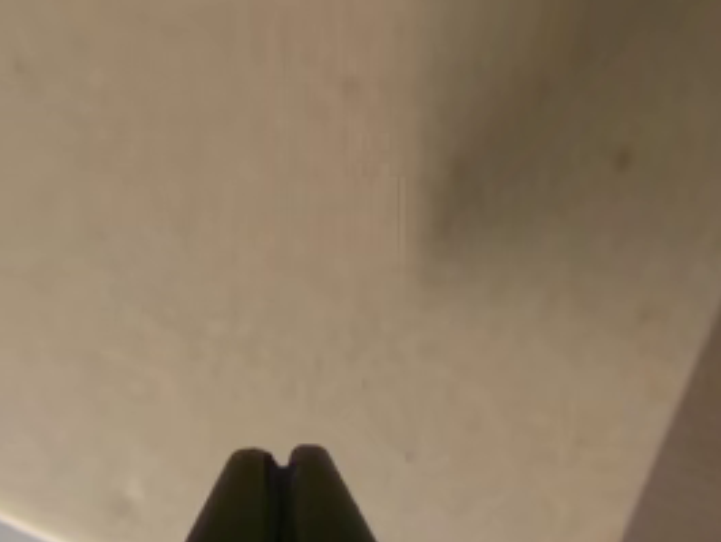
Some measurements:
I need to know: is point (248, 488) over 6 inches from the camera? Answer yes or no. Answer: No
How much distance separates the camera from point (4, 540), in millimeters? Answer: 325 millimeters
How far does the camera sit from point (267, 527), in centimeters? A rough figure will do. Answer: 8 centimeters
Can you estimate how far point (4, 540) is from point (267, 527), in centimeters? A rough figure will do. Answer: 29 centimeters
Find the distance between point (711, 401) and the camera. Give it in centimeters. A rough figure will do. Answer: 27 centimeters
